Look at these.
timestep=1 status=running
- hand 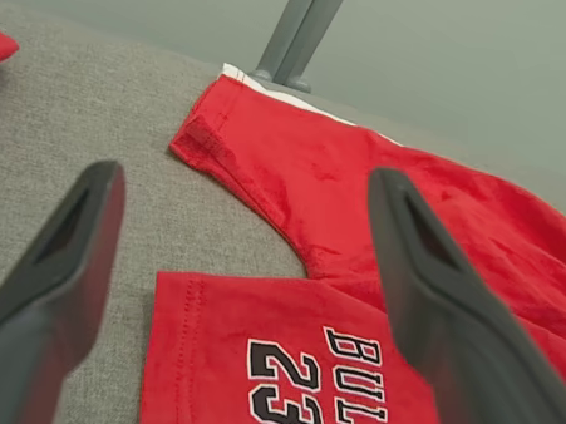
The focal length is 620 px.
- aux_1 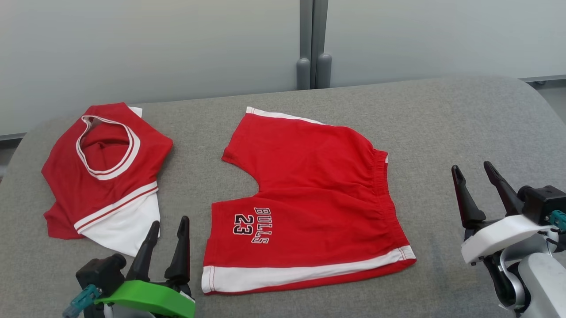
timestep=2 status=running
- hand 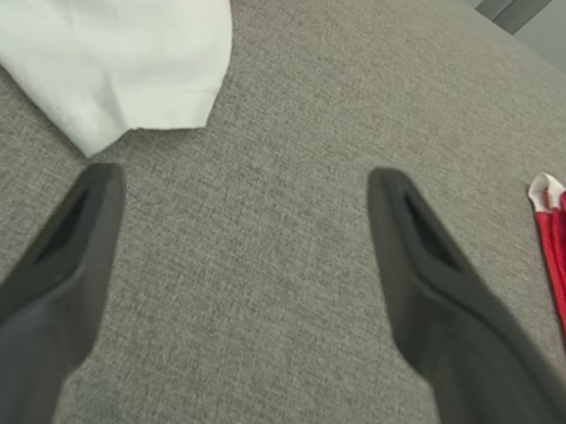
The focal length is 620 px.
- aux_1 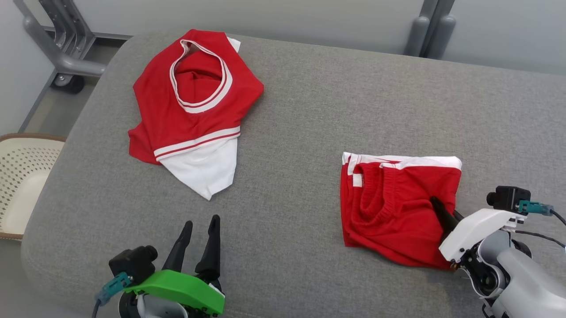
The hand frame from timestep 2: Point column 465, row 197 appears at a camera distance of 0.262 metres.
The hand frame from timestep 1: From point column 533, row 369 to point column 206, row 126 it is 0.246 metres.
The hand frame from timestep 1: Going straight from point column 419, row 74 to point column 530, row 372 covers 0.782 metres.
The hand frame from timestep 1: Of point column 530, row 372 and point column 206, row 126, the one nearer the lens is point column 530, row 372.
